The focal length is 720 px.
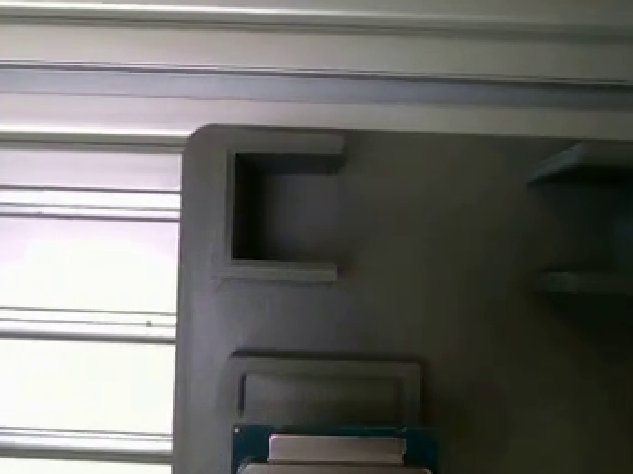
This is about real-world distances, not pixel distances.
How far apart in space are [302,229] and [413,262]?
0.118 ft

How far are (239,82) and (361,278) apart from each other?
0.074m

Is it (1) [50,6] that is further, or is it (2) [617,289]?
(1) [50,6]

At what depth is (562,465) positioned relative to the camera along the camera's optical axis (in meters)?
0.225

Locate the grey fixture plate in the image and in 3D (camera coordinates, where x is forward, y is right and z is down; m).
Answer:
[497, 329], at (0.226, 0.056, 0.029)

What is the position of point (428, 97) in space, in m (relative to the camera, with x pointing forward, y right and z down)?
(0.237, 0.035, -0.044)

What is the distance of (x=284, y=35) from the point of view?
0.235m

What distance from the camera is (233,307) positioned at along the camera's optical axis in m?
0.223

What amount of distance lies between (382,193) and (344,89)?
3.6 cm

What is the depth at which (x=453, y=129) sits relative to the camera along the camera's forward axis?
0.769 feet

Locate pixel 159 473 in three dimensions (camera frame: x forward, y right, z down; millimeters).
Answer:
(227, -51, 77)

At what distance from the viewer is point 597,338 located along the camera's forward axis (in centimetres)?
22.7

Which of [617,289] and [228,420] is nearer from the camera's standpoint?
[617,289]

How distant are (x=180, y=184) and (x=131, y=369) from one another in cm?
6.2

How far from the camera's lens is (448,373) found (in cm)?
22.5

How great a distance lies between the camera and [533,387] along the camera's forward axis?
0.741 feet

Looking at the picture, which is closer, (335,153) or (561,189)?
(335,153)

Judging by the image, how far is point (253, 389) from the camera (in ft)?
0.700
